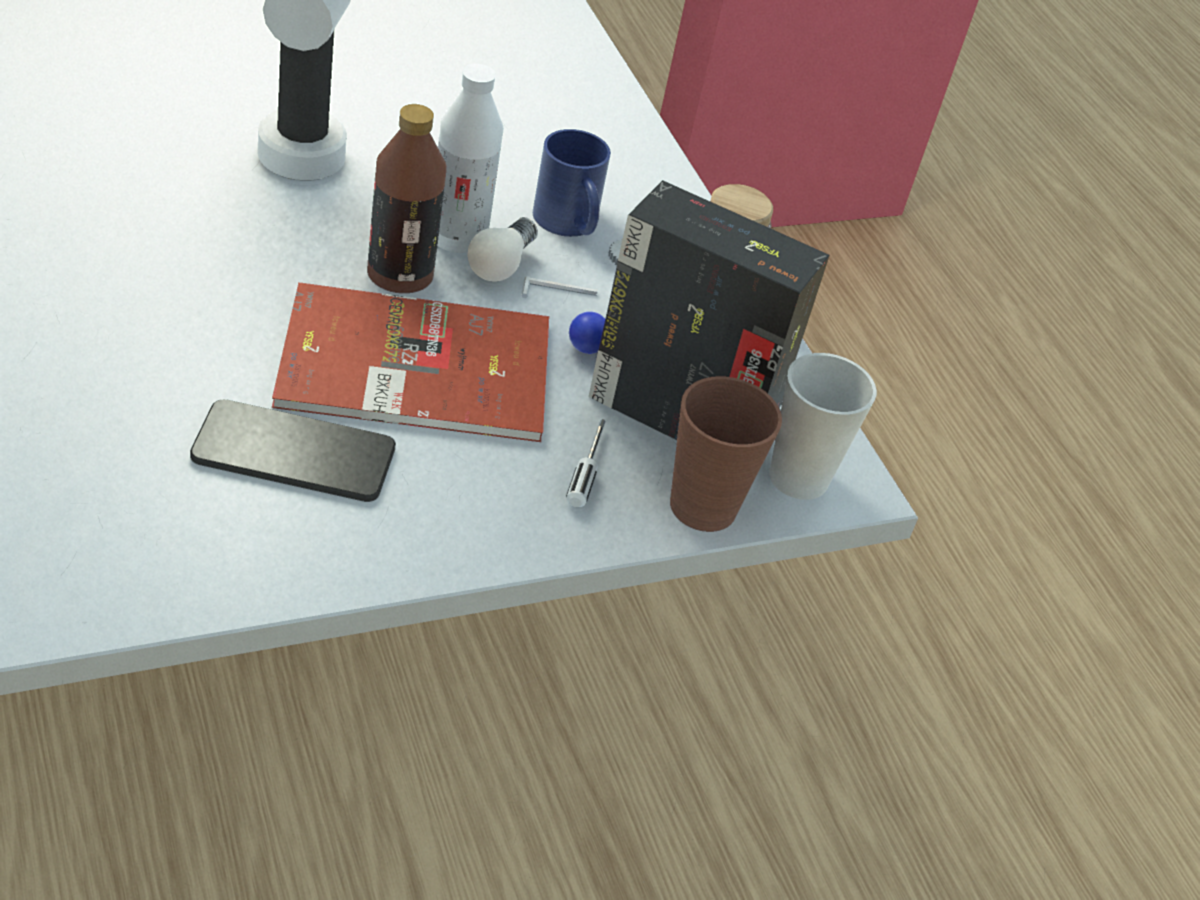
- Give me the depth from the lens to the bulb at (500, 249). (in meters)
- Around 1.55 m.
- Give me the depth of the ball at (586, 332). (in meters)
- Around 1.50 m.
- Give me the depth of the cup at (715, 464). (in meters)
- Around 1.33 m.
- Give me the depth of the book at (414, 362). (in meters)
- Around 1.47 m.
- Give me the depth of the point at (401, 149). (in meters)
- Around 1.46 m.
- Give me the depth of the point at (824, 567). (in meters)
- Around 2.41 m.
